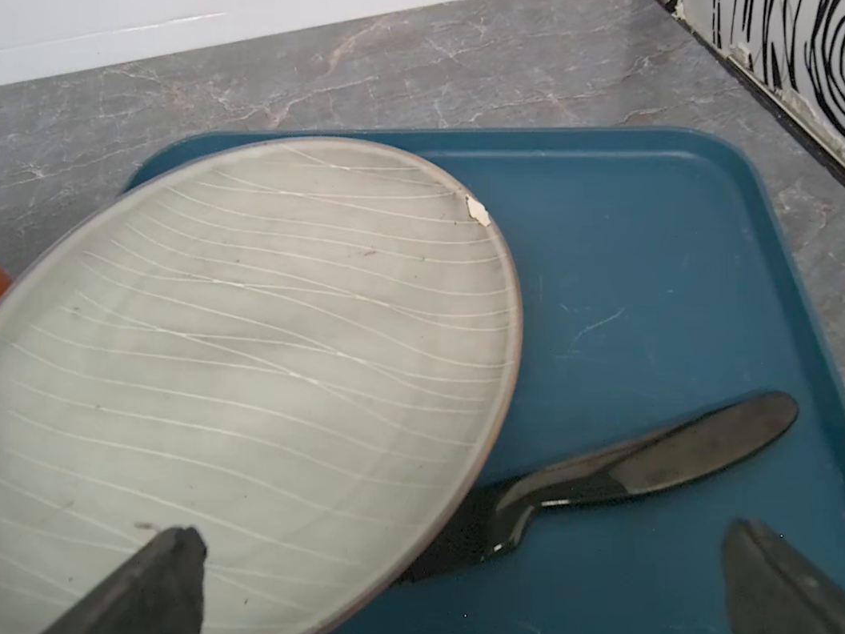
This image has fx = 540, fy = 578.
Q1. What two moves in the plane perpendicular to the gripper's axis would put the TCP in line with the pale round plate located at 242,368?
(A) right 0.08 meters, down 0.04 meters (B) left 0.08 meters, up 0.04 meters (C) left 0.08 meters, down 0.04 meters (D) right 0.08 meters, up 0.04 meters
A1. C

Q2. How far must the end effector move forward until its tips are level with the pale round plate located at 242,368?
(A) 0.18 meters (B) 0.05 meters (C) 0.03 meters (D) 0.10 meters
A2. D

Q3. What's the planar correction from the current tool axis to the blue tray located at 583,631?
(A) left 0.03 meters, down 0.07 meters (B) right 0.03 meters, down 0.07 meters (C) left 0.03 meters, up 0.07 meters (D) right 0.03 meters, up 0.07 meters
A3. B

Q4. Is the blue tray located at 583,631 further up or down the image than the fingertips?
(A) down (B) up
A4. A

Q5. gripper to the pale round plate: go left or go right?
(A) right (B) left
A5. B

